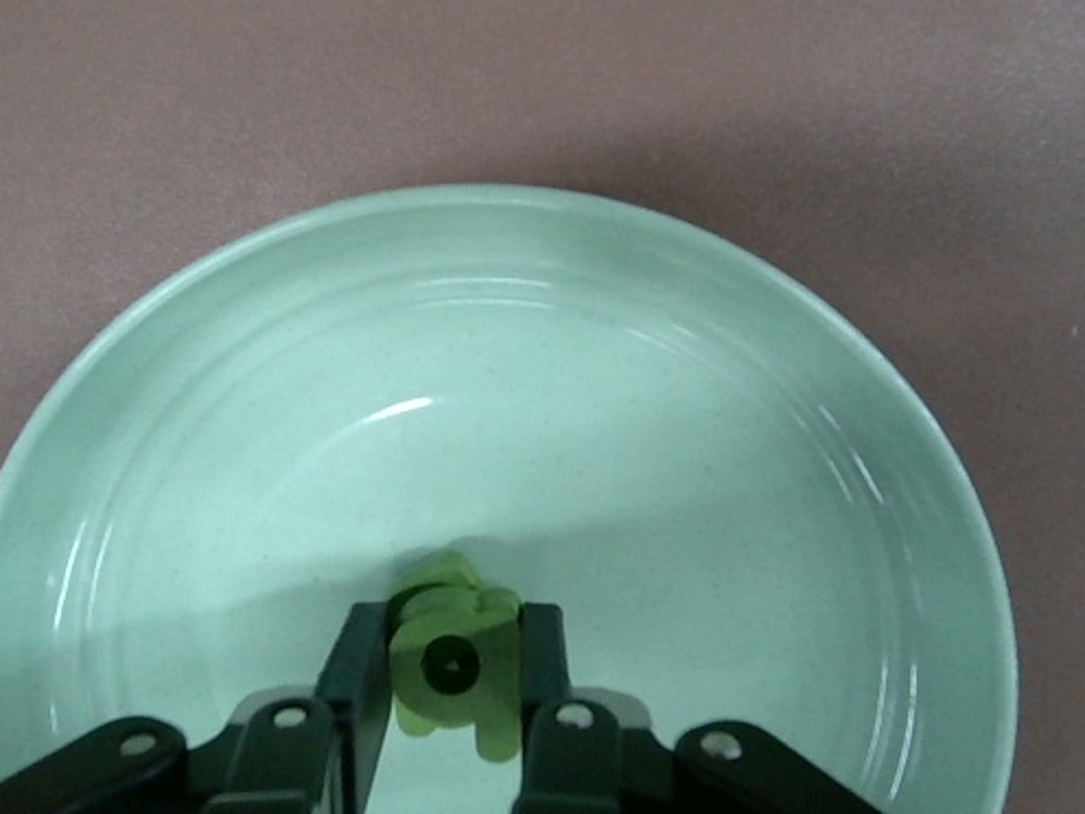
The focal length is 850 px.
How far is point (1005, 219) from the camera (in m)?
0.17
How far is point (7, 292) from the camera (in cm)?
17.6
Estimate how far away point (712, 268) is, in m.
0.15
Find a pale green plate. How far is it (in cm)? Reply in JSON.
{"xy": [554, 381], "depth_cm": 17.3}
